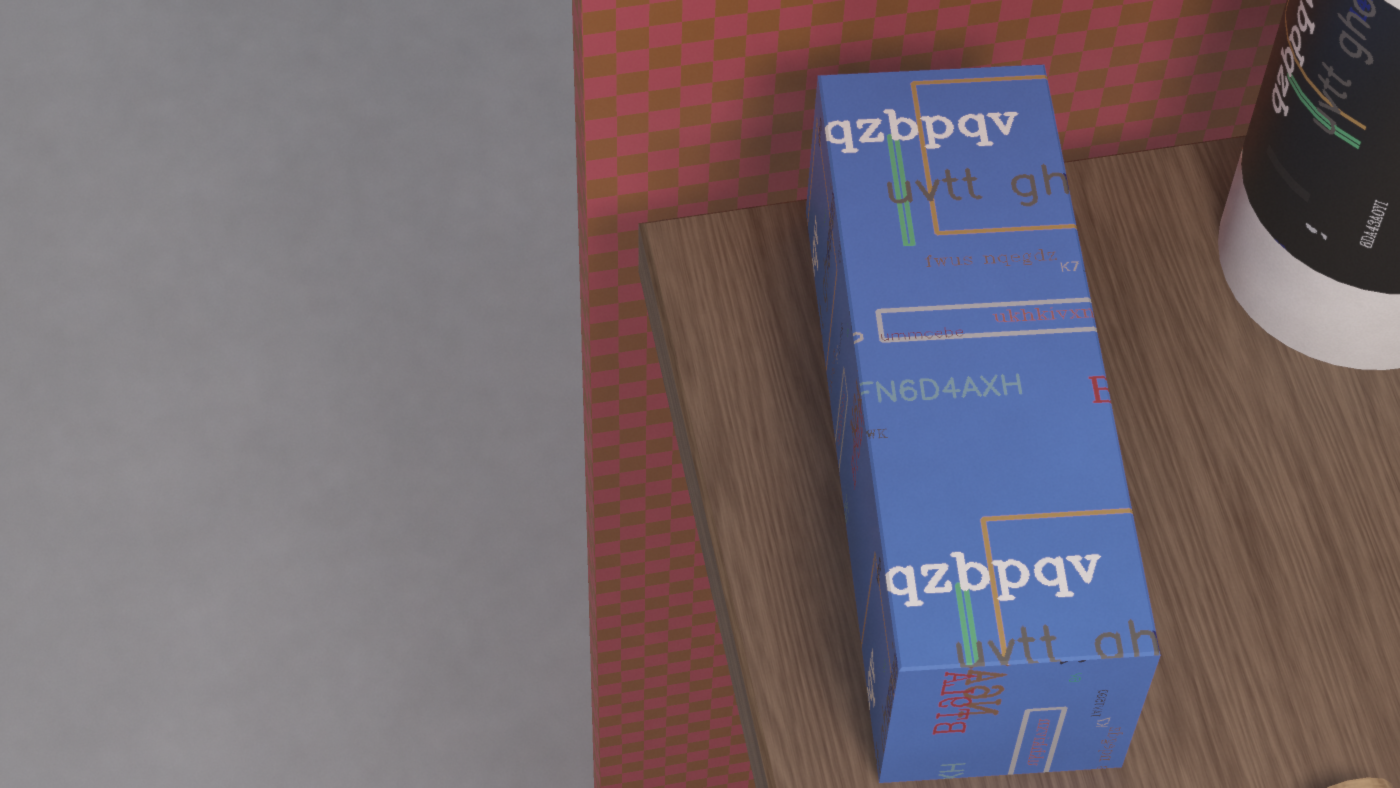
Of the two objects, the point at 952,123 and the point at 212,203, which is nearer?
the point at 952,123

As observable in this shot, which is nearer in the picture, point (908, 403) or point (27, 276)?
point (908, 403)

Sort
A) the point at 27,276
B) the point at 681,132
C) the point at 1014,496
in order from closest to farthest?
the point at 1014,496 < the point at 681,132 < the point at 27,276

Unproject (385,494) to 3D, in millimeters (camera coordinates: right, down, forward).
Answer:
(-204, 65, 1752)

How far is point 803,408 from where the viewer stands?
82.5cm

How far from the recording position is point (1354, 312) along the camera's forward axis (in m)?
0.81

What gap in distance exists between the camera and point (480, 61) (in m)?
1.96

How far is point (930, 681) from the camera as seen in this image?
0.71m

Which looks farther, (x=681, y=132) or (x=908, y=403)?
(x=681, y=132)

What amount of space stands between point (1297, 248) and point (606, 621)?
17.77 inches

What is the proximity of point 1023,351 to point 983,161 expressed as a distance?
0.07 metres

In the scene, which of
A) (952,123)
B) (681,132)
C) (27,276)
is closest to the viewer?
(952,123)

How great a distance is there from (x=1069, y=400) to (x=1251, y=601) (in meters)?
0.10

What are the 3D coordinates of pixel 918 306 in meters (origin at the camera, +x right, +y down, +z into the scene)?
(0.062, -0.025, 0.763)

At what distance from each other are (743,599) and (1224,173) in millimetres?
225

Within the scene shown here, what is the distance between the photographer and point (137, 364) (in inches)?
71.02

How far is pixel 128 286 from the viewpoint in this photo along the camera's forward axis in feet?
6.03

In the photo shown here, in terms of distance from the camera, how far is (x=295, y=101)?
6.336ft

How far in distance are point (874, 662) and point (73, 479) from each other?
110.2 cm

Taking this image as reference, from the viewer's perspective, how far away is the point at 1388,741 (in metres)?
0.77

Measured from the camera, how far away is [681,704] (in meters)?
1.26

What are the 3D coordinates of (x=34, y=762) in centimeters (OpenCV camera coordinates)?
(-40.5, 22.4, 164.2)

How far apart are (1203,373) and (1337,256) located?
60mm
